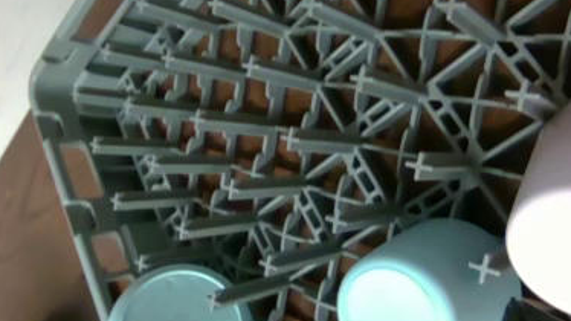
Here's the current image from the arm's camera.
Query: Quick one: the point at (390, 269) or the point at (86, 318), which is farther out from the camera?
Result: point at (86, 318)
Query: Tell me how far it is between the point at (0, 153) and the point at (41, 124). Answer in inches. Round it. Digits only.
Result: 12
Query: Checking: how far is the point at (318, 286) from my camera right now in inches? Round it. Digits only.
Result: 15
Query: distance camera the point at (144, 119)
Answer in inches. Round it. Digits only.
Result: 19
Query: I'd like the distance from the camera to the point at (41, 124). Answer in inches. Round it. Digits only.
Result: 17
Query: How far back from the lens is the point at (0, 153) in inches? Round it. Digits only.
Result: 27
Query: I'd like to know the distance between the point at (318, 286) and the point at (525, 165). Answer in inches. Round it. Digits only.
Result: 6
